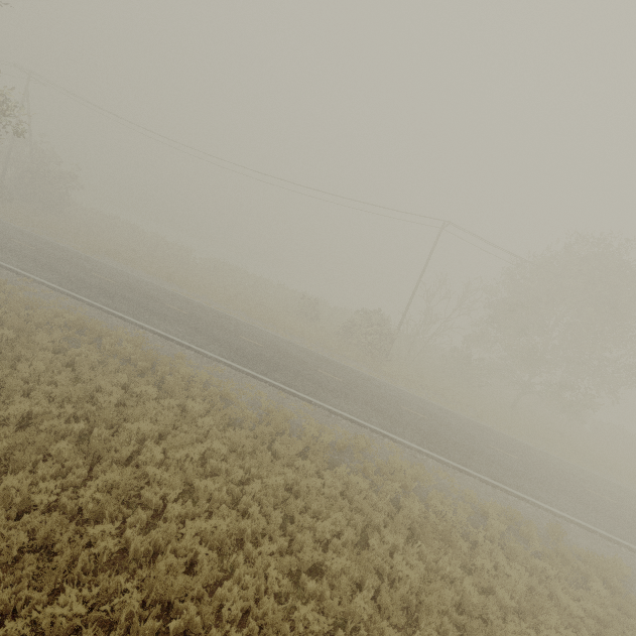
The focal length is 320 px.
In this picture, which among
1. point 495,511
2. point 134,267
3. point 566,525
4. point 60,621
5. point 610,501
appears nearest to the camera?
point 60,621

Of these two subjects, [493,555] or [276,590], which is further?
[493,555]

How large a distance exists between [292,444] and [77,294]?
1362 cm

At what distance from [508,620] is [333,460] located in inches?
230

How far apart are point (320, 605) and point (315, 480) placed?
10.8 feet

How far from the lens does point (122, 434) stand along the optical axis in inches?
328

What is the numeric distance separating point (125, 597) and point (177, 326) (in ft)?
43.2

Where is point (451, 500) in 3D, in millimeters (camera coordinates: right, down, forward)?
(4656, 6401, 11260)

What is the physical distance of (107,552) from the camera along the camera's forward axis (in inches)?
234

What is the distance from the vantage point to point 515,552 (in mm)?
9815

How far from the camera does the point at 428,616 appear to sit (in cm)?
691

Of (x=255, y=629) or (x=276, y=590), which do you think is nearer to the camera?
(x=255, y=629)

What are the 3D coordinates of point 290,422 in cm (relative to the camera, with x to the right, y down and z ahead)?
(-106, 408, 1253)

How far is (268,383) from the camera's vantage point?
14.9 metres

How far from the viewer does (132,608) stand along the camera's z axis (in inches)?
199

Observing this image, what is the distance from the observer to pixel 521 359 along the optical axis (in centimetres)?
2352

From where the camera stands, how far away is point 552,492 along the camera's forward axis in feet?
48.1

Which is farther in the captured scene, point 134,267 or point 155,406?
point 134,267

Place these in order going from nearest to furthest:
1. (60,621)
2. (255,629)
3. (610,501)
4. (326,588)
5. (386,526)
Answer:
(60,621), (255,629), (326,588), (386,526), (610,501)

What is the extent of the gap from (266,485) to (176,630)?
402cm

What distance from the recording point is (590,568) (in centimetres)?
1028

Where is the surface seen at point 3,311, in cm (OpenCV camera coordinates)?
(-1190, -22, 1226)
